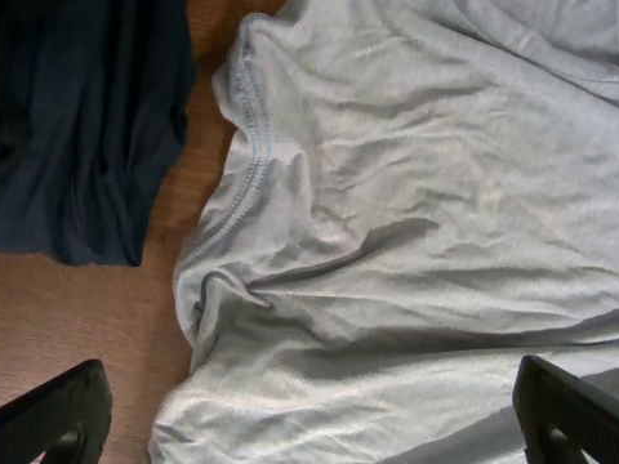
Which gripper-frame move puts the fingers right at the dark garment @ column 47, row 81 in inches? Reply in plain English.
The move is 4 inches to the left, 2 inches up and 4 inches forward.

